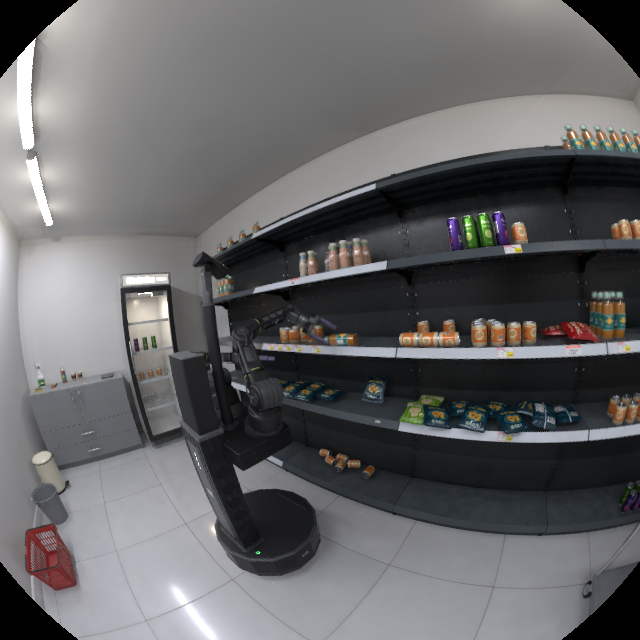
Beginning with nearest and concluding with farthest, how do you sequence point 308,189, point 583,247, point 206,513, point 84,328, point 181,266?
point 583,247 < point 206,513 < point 308,189 < point 84,328 < point 181,266

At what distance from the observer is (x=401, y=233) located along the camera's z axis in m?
1.301

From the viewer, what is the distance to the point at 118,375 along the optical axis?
6.484 ft

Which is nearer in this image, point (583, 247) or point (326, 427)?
point (583, 247)

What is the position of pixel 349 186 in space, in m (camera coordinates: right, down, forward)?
(0.209, -0.948, 1.528)

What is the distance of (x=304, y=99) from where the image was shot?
981 millimetres

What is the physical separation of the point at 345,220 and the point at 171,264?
2.595 metres

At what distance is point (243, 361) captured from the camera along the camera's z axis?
3.021ft

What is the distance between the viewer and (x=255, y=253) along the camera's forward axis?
7.093 feet

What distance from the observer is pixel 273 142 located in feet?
4.545

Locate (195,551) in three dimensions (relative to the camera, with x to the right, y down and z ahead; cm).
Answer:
(-76.5, 142.3, 84.7)

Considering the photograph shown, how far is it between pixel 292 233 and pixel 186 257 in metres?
2.195

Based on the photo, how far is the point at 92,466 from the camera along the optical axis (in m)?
1.393

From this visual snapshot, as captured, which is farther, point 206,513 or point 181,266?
point 181,266

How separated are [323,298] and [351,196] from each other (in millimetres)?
783

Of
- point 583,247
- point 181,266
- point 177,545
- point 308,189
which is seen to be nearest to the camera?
point 583,247

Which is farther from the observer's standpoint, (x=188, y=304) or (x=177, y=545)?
(x=188, y=304)

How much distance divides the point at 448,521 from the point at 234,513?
3.842ft

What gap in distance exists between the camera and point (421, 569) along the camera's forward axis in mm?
689

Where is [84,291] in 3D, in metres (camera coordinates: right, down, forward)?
(-2.816, -0.341, 1.895)

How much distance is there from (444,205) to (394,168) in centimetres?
44.7

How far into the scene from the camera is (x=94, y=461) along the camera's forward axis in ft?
4.847

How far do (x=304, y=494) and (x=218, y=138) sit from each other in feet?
8.601
